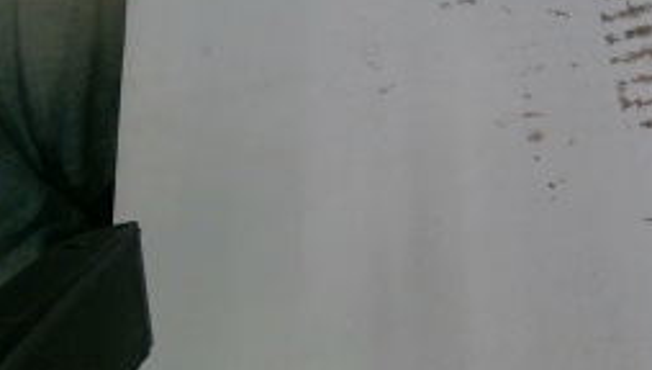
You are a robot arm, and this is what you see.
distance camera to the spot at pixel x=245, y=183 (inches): 10
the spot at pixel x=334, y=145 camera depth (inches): 10
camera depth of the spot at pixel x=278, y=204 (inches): 9
